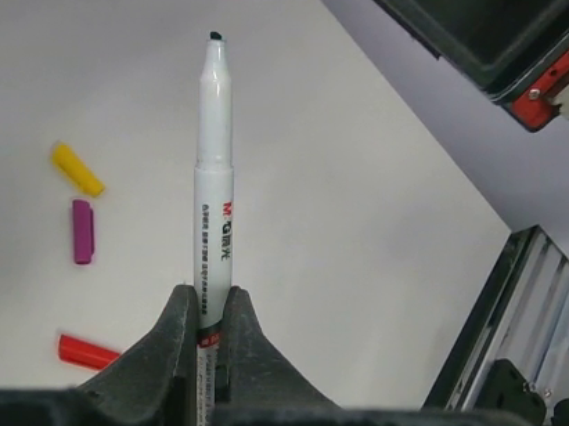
Question: Find the depth of the spot at pixel 544,273. Use cm.
Answer: Approx. 61.4 centimeters.

Question: How far off is the spot at pixel 360,354 from whoever took this picture (cm)?
Answer: Approx. 43.6 centimeters.

Question: How far does the camera sit from the spot at pixel 404,190 (cm)?
Answer: Approx. 54.5 centimeters.

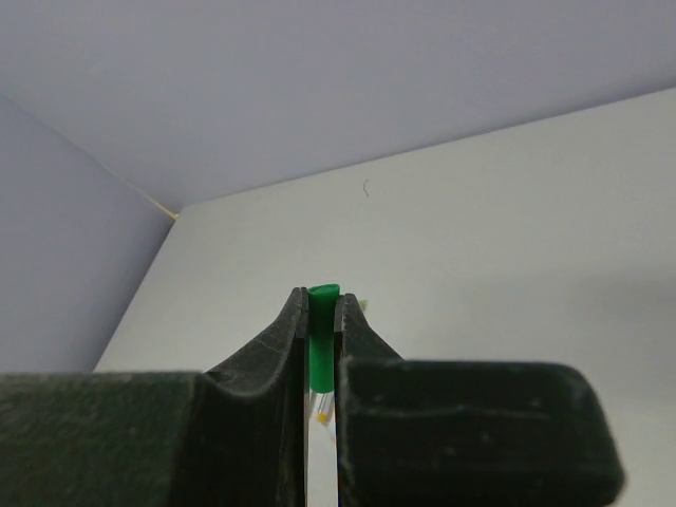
Question: Find the depth of the spot at pixel 379,354. Use cm.
Answer: Approx. 8.8 centimeters.

Question: How far off is the spot at pixel 147,176 from whoever took this picture (cm)?
Answer: Approx. 82.9 centimeters.

Question: How far does the camera sit from the spot at pixel 212,349 (cm)?
Answer: Approx. 58.8 centimeters.

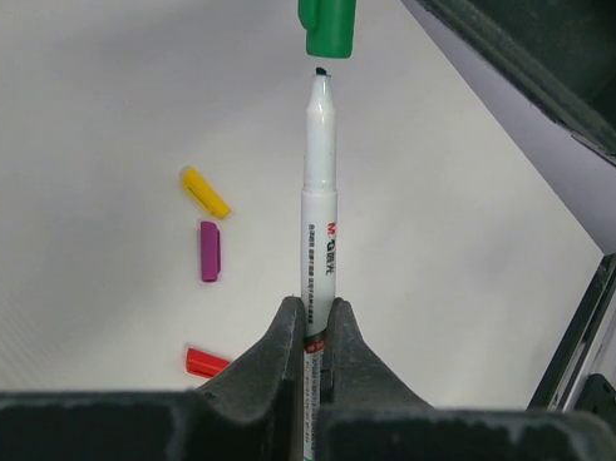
Question: Find the depth of the spot at pixel 203,92. Use cm.
Answer: Approx. 39.5 centimeters.

Question: How far off is the spot at pixel 363,154 from whoever took this picture (cm)?
Answer: Approx. 44.5 centimeters.

Question: How far does the camera sit from the spot at pixel 185,132 (cm)?
Answer: Approx. 37.5 centimeters.

